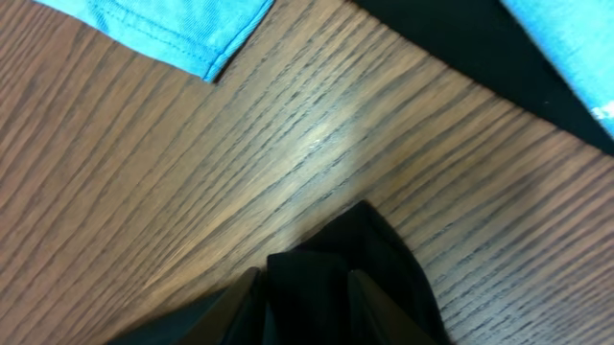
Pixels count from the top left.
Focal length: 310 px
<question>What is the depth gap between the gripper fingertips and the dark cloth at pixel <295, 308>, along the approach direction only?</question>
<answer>Around 2.5 cm forward.</answer>
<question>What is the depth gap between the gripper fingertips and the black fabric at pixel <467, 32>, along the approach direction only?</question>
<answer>Around 5.1 cm forward.</answer>
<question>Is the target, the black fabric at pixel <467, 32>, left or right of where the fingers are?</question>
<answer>Right for the black fabric at pixel <467, 32>.</answer>
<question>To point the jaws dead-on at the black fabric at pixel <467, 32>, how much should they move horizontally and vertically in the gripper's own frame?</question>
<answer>Move 5.9 cm right and 7.1 cm up.</answer>
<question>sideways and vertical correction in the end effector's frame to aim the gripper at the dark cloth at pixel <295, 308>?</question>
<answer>It's 0.4 cm left and 3.8 cm down in the gripper's frame.</answer>
